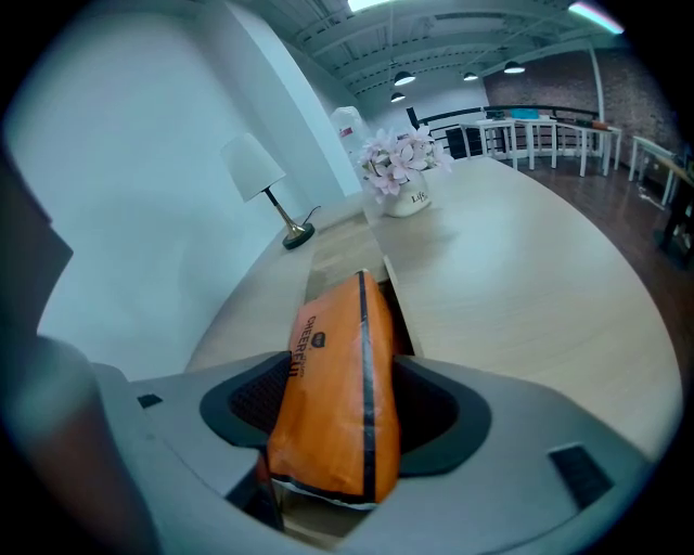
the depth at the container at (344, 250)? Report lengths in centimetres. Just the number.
23.8
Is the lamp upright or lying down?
The lamp is standing upright.
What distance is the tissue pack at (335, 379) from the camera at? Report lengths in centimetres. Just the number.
7.2
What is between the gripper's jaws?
It is an orange packet with a black stripe and black lettering.
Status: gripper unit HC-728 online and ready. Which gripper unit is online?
HC-728
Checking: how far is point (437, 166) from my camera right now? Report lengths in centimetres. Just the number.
25.8
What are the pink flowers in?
A white vase
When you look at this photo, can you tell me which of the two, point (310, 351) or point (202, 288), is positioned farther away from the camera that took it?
point (202, 288)
